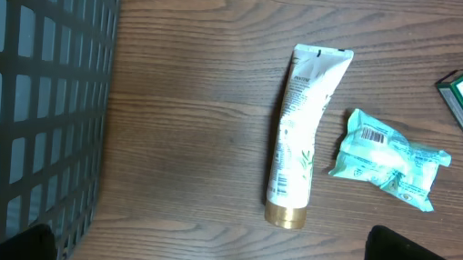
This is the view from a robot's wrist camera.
(1) What's the approach-axis offset to the teal packet from the fingertips in cm?
Solution: 20.8 centimetres.
(2) What's the range from the camera to the grey basket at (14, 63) in cm?
Solution: 15.0 centimetres.
(3) How much more forward travel do the fingers need to be level with the white tube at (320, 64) in cm?
Solution: 24.3 centimetres.
(4) how much left or right till im lined up with the white tube
In cm, please.
Solution: 12.1 centimetres right.
(5) The white tube: how far above or below the gripper axis, as the wrist camera sees it in cm?
Solution: 0.5 centimetres up.
